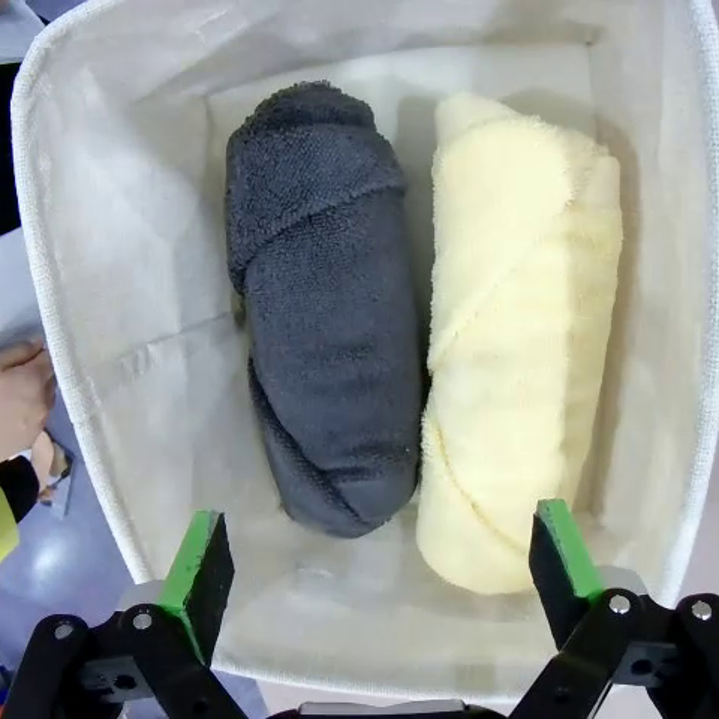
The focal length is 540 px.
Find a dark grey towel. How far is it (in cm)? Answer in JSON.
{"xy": [318, 247], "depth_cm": 20.9}
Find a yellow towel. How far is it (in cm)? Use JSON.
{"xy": [528, 220], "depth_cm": 19.4}
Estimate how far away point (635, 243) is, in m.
0.210
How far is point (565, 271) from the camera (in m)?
0.200
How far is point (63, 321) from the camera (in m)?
0.169
